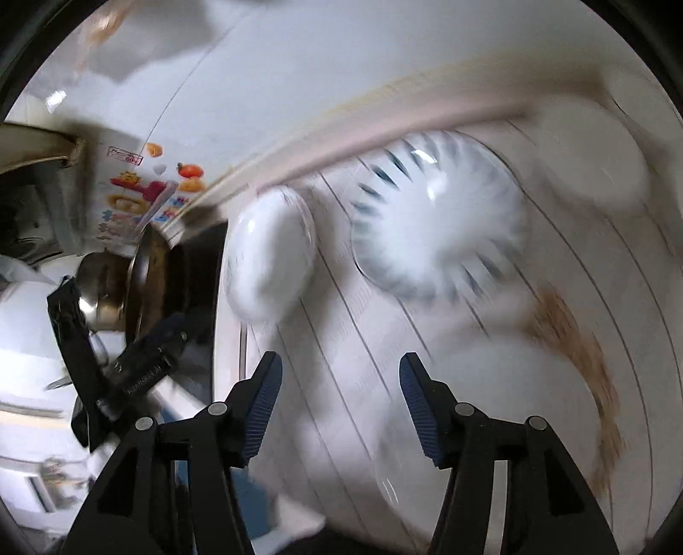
Which of the large white plate located at (482, 384) and the lined counter located at (341, 324) is at the greater distance from the camera?

The lined counter.

Can you tell if the white bowl located at (268, 255) is more than 0.29 m away from the camera? Return a boolean.

True

If I'm looking through this camera, how far away is point (214, 306) (metres)? Roughly is fine.

About 0.50 m.

What's nearer the camera in this picture, point (228, 238) or point (278, 250)?

Point (278, 250).

From where the camera stands, is point (260, 235) or point (509, 161) closer?

Point (509, 161).

Say the depth of point (179, 431). Report lengths in metres. Roughly is fine.

About 0.06 m.

Distance of point (186, 208) from the lens (metres)? Roughly is fine.

About 0.60 m.

What is the distance between the white bowl located at (268, 255) and point (278, 250), measured point to point (metres)? Roughly is fine.

About 0.02 m.

